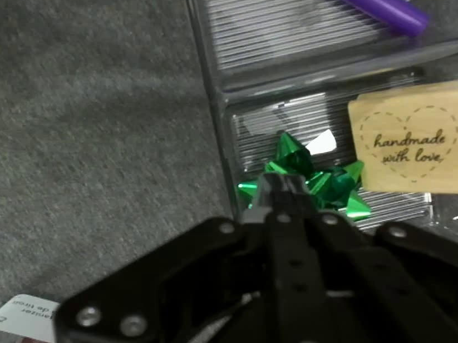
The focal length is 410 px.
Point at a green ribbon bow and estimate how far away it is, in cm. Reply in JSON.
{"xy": [337, 187], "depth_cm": 20.8}
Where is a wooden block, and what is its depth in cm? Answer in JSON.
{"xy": [415, 143], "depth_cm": 19.6}
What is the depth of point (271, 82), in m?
0.225
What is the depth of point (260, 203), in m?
0.157
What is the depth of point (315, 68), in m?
0.224
